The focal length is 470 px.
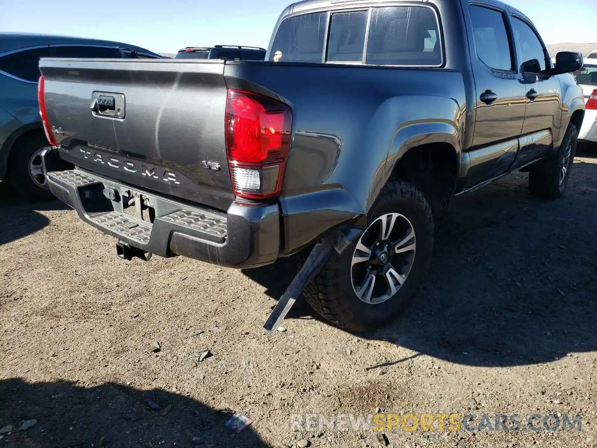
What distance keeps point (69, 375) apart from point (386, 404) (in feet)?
5.41

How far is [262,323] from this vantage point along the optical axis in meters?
2.95

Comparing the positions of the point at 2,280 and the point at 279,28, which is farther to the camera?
the point at 279,28

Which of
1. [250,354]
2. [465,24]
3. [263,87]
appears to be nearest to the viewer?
[263,87]

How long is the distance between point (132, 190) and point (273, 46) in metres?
2.30

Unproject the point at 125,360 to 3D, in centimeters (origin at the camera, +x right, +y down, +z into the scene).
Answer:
(-96, 76, 258)

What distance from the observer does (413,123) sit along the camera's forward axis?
8.44ft

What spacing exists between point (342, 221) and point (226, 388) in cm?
104

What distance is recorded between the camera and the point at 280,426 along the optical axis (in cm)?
214

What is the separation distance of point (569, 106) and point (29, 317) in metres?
5.29

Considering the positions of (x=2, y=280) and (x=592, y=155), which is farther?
(x=592, y=155)

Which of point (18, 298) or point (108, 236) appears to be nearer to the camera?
point (18, 298)

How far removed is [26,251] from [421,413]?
345cm

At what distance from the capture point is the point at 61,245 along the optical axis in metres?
4.08

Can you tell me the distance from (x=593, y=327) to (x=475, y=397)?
117cm

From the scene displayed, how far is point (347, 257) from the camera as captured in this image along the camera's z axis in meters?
2.52

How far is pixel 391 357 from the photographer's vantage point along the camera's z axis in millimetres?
2664

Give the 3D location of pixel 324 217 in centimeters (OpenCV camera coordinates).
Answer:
(12, -3, 220)

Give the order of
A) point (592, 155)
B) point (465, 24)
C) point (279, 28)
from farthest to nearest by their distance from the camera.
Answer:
1. point (592, 155)
2. point (279, 28)
3. point (465, 24)

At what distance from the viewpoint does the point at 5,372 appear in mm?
2484

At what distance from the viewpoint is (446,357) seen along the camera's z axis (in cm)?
267

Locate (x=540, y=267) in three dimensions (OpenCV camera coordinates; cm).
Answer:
(195, 35, 375)

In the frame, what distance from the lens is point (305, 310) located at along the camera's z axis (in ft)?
10.4
